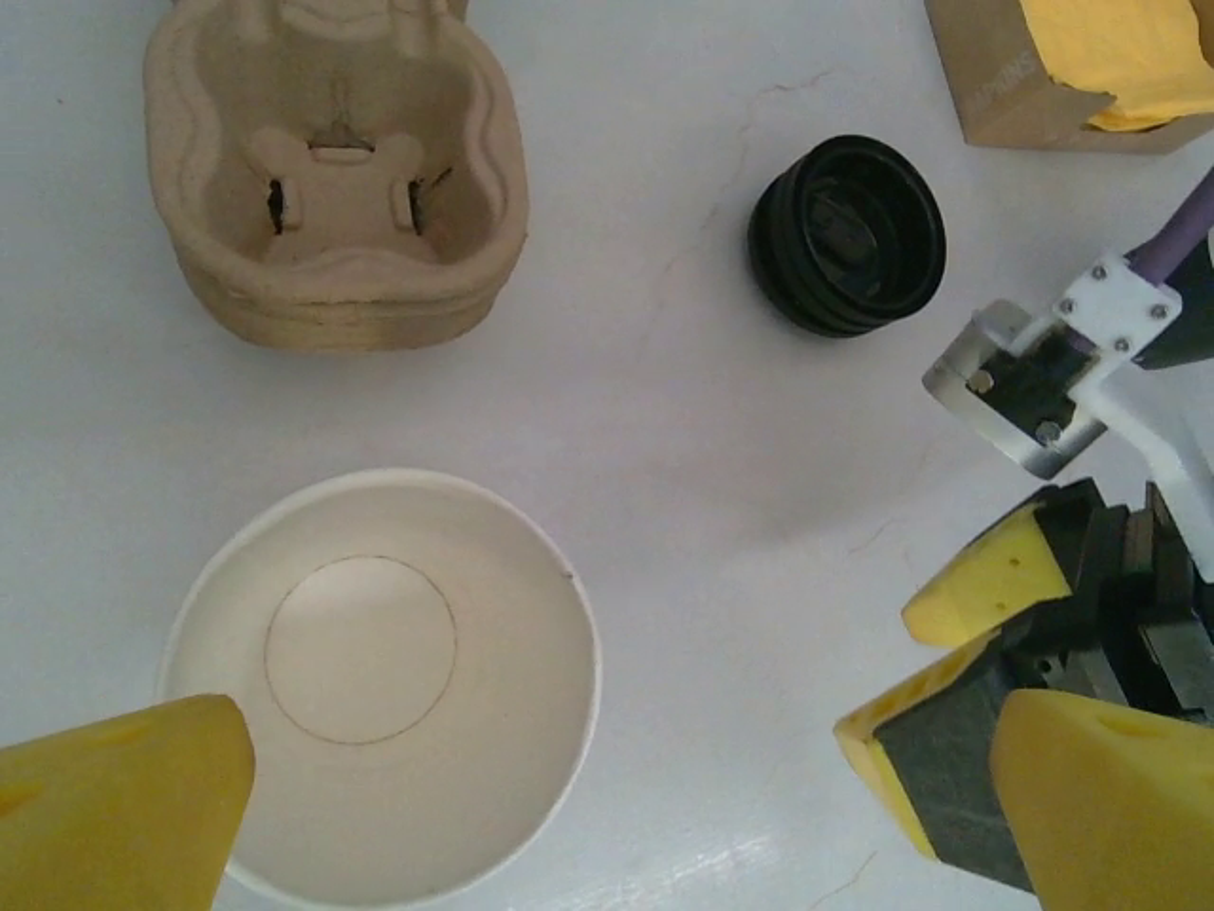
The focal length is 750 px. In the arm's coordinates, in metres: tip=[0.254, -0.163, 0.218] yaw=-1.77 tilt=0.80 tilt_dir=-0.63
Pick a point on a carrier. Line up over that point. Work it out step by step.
Carrier: pixel (332, 171)
Going straight down, the gripper lands at: (408, 682)
Offset right in the picture ≈ -0.042 m
Offset up in the picture ≈ 0.173 m
Picture right, in the arm's axes = (cos(yaw), sin(yaw)) = (cos(-1.77), sin(-1.77)) = (-0.198, -0.980)
Picture up, in the arm's axes = (-sin(yaw), cos(yaw)) = (0.980, -0.198)
Move = offset right × picture right + offset up × picture up = -0.042 × (-0.198, -0.980) + 0.173 × (0.980, -0.198) = (0.178, 0.007) m
New position = tip + move = (0.254, -0.163) + (0.178, 0.007) = (0.432, -0.156) m
Distance to move = √(0.178² + 0.007²) = 0.178 m
Already lined up (within 0.02 m)? 0.178 ≥ 0.02, so no
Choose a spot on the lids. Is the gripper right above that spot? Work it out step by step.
Lids: pixel (848, 232)
Going straight down, the gripper lands at: (408, 682)
Offset right in the picture ≈ 0.190 m
Offset up in the picture ≈ 0.205 m
Picture right, in the arm's axes = (cos(yaw), sin(yaw)) = (cos(-1.77), sin(-1.77)) = (-0.198, -0.980)
Picture up, in the arm's axes = (-sin(yaw), cos(yaw)) = (0.980, -0.198)
Move = offset right × picture right + offset up × picture up = 0.190 × (-0.198, -0.980) + 0.205 × (0.980, -0.198) = (0.163, -0.227) m
New position = tip + move = (0.254, -0.163) + (0.163, -0.227) = (0.417, -0.390) m
Distance to move = √(0.163² + (-0.227)²) = 0.279 m
Lined up (within 0.02 m)? 0.279 ≥ 0.02, so no
